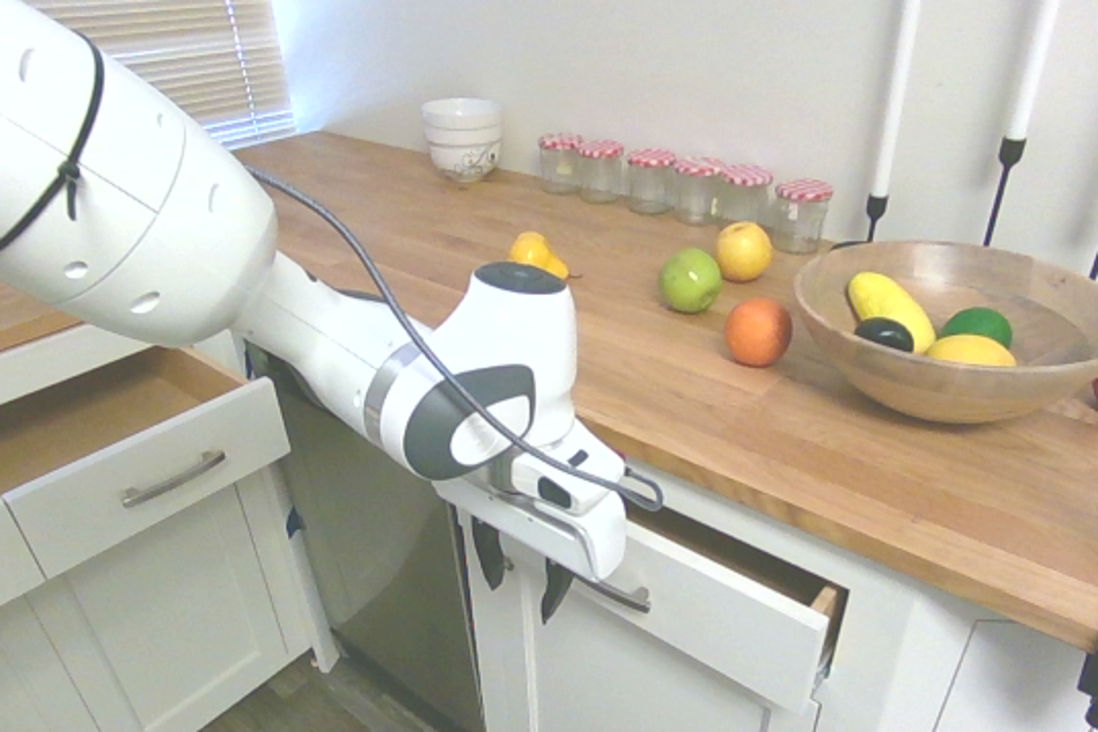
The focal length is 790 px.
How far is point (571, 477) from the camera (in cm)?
61.4
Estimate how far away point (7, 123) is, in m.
0.28
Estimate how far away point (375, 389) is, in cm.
53.6
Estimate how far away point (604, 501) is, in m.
0.63
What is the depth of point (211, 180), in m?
0.34
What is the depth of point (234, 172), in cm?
36.0
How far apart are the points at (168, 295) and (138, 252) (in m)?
0.03
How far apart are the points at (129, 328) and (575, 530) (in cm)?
38.4
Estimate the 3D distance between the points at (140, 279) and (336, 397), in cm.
23.9
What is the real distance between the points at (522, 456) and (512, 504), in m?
0.09
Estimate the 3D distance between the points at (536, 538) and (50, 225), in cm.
46.1
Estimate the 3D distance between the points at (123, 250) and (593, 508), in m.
0.39
